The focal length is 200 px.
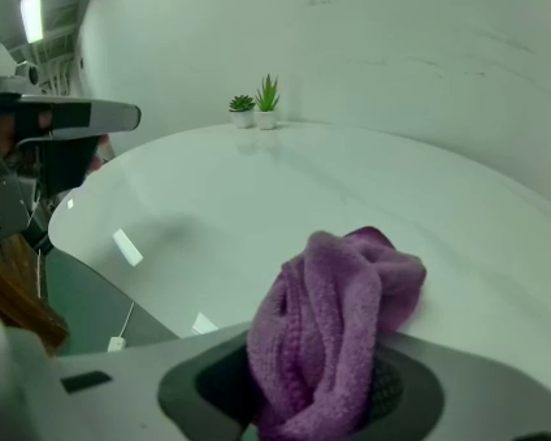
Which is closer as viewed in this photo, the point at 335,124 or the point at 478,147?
the point at 478,147

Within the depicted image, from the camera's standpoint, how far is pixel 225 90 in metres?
0.653

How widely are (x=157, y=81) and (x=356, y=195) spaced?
1.233 metres

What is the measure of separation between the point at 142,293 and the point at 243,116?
495mm

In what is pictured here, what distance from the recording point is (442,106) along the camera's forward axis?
11.65 inches

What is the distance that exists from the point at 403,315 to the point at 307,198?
157 millimetres

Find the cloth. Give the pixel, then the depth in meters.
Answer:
(330, 324), 0.071 meters

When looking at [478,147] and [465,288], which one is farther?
[478,147]

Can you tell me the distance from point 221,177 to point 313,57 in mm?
408

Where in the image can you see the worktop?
(316, 180)

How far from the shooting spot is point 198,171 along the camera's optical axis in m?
0.329

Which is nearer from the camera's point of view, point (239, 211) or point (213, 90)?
point (239, 211)

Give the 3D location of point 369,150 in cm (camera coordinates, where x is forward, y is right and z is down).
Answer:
(33.0, 17.4, -13.4)

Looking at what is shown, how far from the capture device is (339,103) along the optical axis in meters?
0.445

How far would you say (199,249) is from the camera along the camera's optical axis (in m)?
0.183

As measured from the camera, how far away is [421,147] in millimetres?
337

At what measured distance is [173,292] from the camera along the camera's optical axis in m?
0.149

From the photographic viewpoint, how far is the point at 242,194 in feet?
0.818

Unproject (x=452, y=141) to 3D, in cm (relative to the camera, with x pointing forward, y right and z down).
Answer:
(31.7, 38.9, -18.3)
